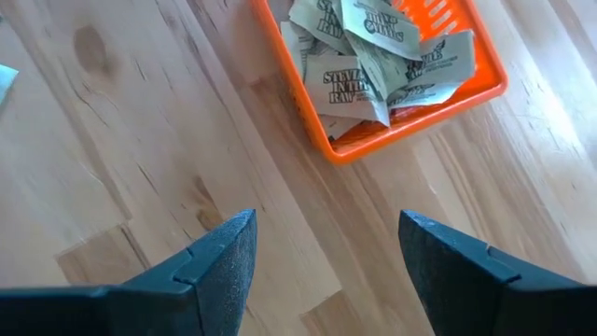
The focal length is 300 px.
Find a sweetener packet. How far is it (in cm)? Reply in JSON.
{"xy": [345, 97], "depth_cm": 17.5}
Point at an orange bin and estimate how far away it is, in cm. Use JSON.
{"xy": [442, 17], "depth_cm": 17.9}
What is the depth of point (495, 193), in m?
0.22
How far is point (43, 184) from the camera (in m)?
0.17
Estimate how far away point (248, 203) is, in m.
0.19
